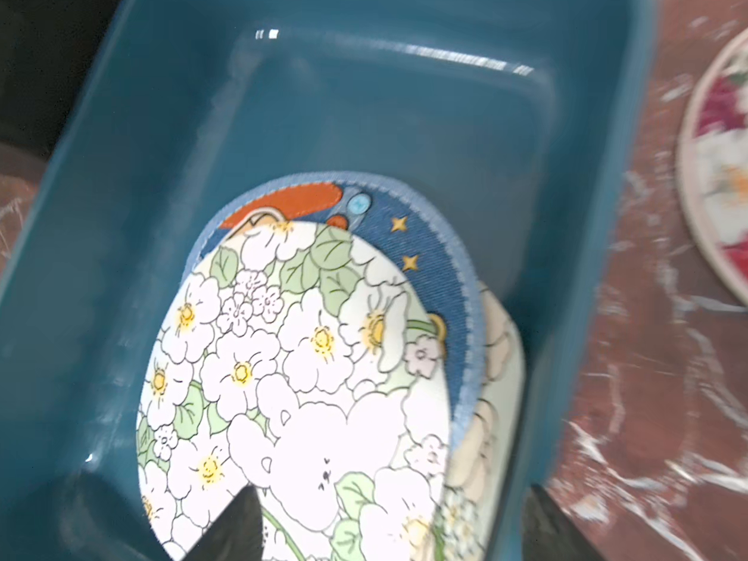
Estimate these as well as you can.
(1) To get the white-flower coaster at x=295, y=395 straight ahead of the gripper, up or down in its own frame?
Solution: down
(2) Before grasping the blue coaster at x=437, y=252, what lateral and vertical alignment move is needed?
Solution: 0.023 metres right / 0.011 metres up
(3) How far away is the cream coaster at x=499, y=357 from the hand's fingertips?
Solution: 0.090 metres
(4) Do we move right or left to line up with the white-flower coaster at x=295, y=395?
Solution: left
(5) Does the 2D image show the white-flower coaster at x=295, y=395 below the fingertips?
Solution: no
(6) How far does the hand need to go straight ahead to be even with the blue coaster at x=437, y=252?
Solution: 0.116 metres
